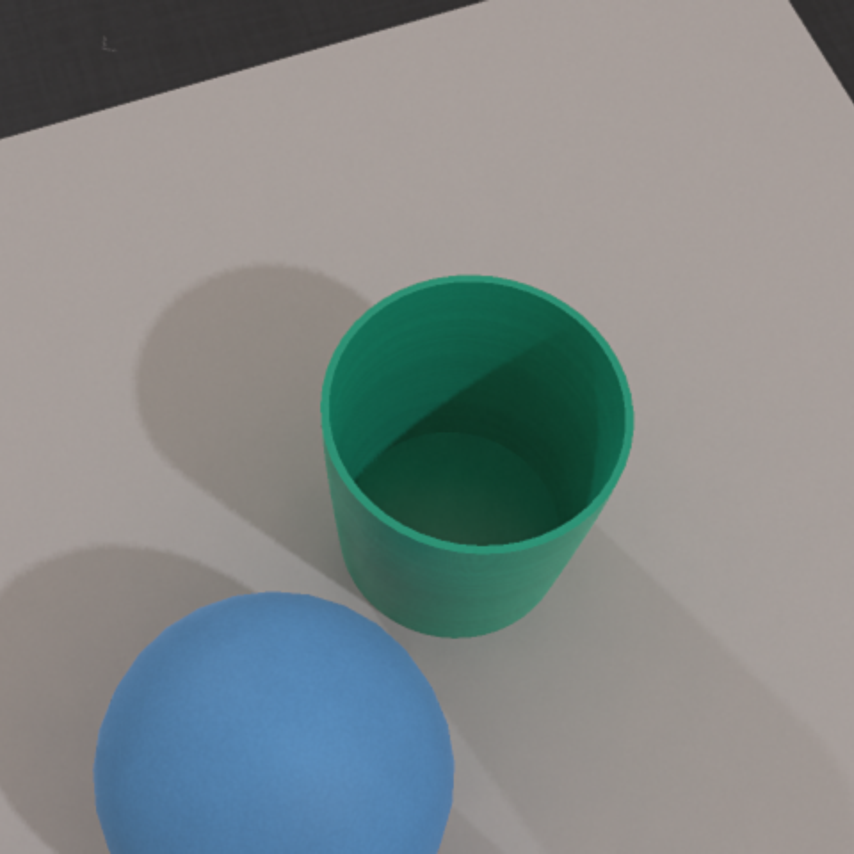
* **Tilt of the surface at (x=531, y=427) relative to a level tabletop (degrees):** 85
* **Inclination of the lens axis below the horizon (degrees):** 63
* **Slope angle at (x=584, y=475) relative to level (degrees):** 85
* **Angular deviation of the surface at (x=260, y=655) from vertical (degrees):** 67
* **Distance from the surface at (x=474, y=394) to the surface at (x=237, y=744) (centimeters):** 11.4
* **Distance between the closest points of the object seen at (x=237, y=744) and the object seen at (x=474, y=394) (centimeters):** 1.2
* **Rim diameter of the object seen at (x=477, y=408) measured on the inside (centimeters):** 5.6
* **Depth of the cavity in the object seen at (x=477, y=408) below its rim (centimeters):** 5.7
